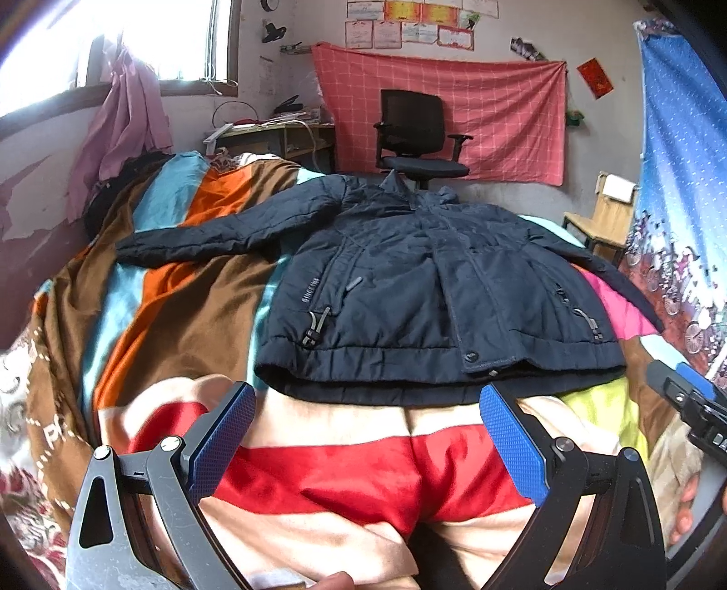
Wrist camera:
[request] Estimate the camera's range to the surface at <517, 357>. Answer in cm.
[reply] 24.0 centimeters
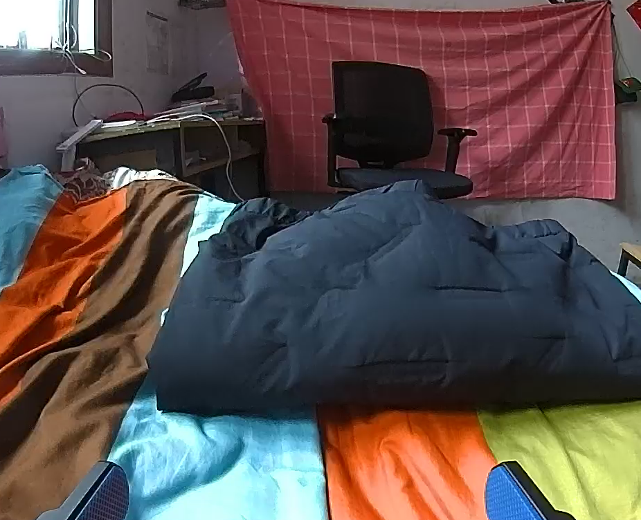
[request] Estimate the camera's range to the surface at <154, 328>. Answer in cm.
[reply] 49.7 centimeters
